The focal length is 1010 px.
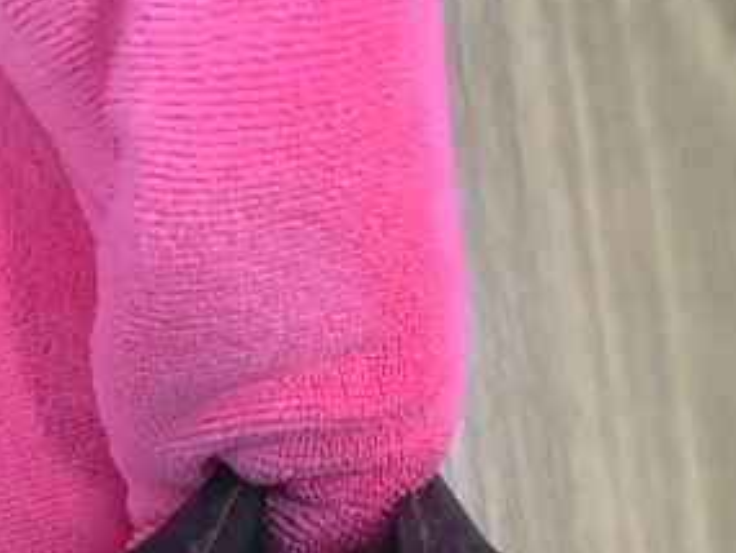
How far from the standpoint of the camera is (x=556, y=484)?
190 millimetres

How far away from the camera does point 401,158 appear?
0.119 metres

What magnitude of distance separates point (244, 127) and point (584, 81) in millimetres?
89

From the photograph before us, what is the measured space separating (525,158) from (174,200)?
8.4 centimetres

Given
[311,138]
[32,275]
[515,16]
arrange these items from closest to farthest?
[311,138]
[32,275]
[515,16]

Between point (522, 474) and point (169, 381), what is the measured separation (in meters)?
0.089

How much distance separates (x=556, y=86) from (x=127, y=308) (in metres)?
0.094

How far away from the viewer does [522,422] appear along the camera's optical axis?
18.6 centimetres

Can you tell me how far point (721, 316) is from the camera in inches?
7.91

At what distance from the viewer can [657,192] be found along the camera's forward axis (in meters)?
0.192

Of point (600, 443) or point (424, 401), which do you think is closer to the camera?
point (424, 401)

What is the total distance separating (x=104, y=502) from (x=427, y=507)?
5.6 cm

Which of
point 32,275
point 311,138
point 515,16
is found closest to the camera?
point 311,138

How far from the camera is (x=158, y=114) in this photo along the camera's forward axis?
113 millimetres

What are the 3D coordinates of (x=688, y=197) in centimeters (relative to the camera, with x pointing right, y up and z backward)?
(6.1, 1.5, -19.4)

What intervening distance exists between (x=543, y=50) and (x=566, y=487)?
8.1cm

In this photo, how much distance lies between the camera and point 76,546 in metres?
0.149

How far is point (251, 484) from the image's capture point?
0.426 feet

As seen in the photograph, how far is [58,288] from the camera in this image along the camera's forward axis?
0.144m

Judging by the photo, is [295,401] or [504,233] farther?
[504,233]

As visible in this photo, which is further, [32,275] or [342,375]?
[32,275]

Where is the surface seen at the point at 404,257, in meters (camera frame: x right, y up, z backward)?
(0.004, 0.002, -0.120)

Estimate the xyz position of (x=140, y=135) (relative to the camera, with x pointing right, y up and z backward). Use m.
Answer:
(-0.025, 0.015, -0.114)
